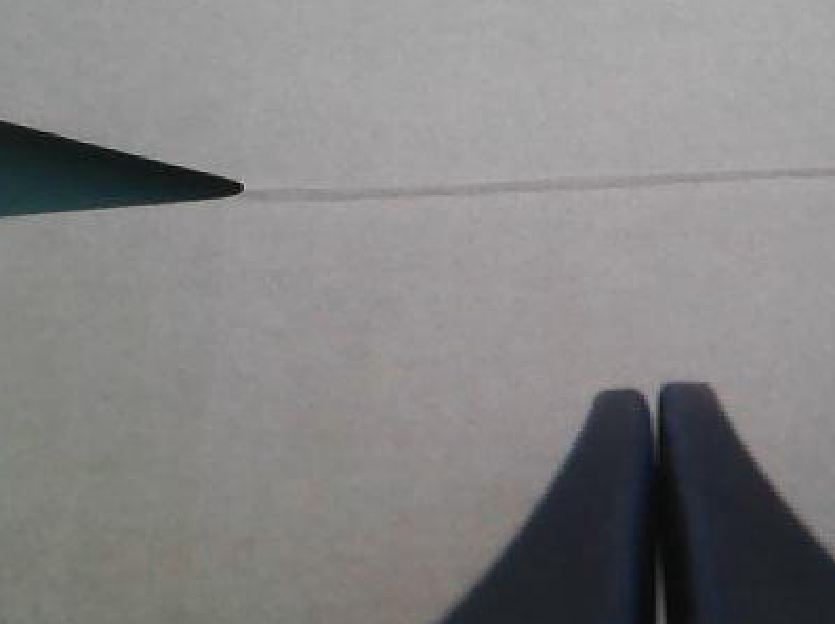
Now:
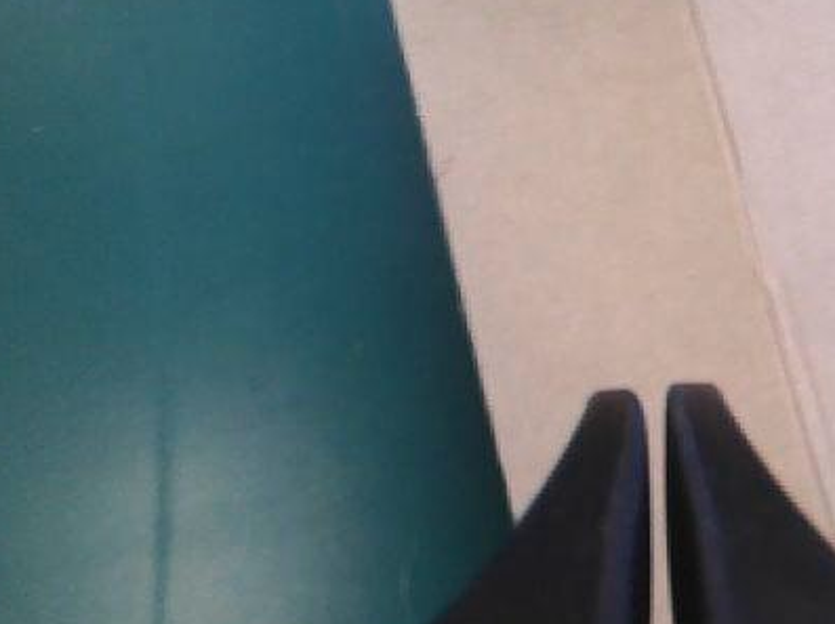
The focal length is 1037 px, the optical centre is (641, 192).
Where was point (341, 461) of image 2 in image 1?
out of view
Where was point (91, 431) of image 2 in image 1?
out of view
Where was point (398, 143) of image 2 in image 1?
out of view
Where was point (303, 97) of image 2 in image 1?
out of view
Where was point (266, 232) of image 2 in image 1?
out of view
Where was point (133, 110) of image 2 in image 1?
out of view
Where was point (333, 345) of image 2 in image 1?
out of view
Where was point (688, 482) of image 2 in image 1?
on the gripper
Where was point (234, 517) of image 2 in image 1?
out of view
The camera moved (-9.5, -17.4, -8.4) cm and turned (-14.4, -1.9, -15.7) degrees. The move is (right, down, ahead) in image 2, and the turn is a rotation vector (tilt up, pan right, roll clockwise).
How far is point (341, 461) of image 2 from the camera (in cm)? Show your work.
Match in image 1: out of view, so can't triangulate
Depth ≈ 31.4 cm
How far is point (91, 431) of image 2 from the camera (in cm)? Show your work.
Match in image 1: out of view, so can't triangulate
Depth ≈ 31.3 cm
